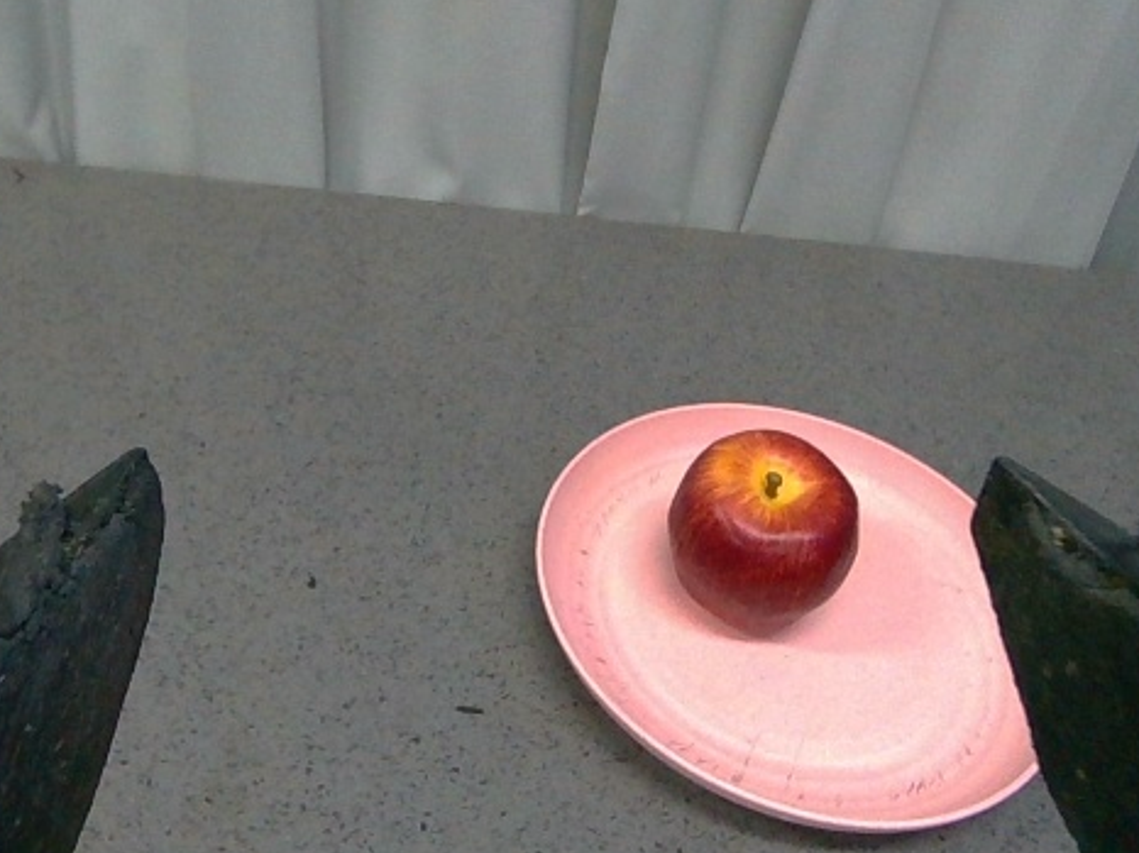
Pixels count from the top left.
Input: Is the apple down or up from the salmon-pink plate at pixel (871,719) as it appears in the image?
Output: Up
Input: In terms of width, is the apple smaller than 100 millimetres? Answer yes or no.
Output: Yes
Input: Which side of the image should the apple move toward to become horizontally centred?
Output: Left
